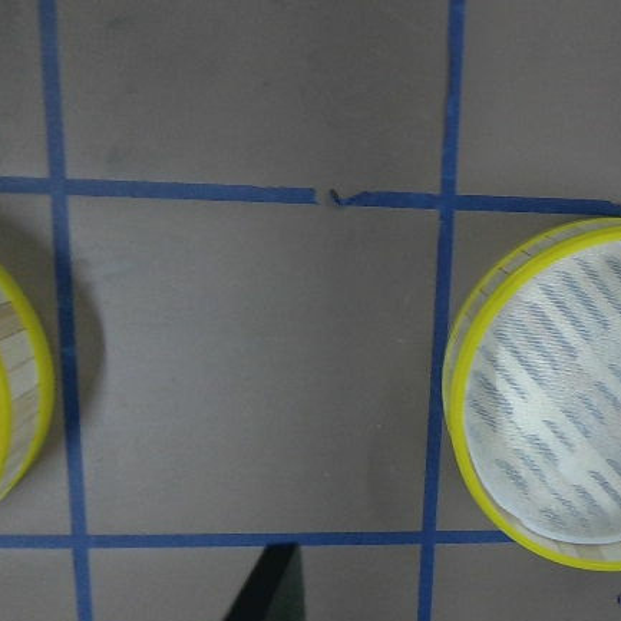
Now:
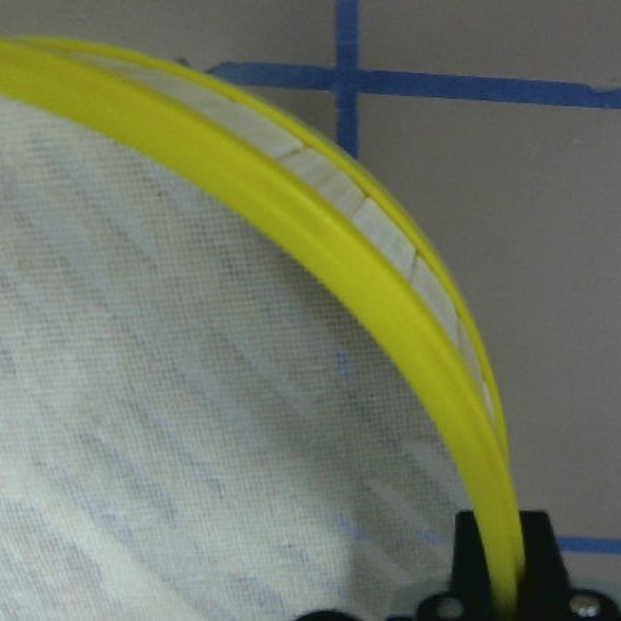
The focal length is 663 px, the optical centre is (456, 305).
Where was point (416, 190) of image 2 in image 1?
[492, 270]
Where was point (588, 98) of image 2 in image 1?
[610, 207]
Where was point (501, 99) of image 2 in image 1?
[551, 208]
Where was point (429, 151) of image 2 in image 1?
[502, 243]
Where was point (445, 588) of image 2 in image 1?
on the gripper
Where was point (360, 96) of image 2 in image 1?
[455, 207]
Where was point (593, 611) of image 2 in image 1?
on the gripper
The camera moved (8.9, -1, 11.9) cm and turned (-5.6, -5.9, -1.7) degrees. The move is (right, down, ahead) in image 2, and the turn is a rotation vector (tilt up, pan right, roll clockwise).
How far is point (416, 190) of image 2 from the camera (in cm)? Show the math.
In image 1: (492, 270)
Lens distortion: small
Corrected for the turn = (492, 270) rotated by (5.6, 5.9, 1.7) degrees = (564, 206)
Parallax in x = 564 - 416 = 148 px
Pixels from centre = 564 - 456 = 108 px
Depth = (focal length · move right - pixels from centre · move ahead) / parallax = (663 · 8.9 - 108 · 11.9) / 148 = (5900.7 - 1285.2) / 148 = 4615.5 / 148 = 31.2 cm
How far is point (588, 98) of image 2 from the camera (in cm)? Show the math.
In image 1: (610, 207)
Lens distortion: small
Corrected for the turn = (610, 207) rotated by (5.6, 5.9, 1.7) degrees = (692, 141)
Parallax in x = 692 - 588 = 104 px
Pixels from centre = 692 - 456 = 236 px
Depth = (focal length · move right - pixels from centre · move ahead) / parallax = (663 · 8.9 - 236 · 11.9) / 104 = (5900.7 - 2808.4) / 104 = 3092.3 / 104 = 29.7 cm
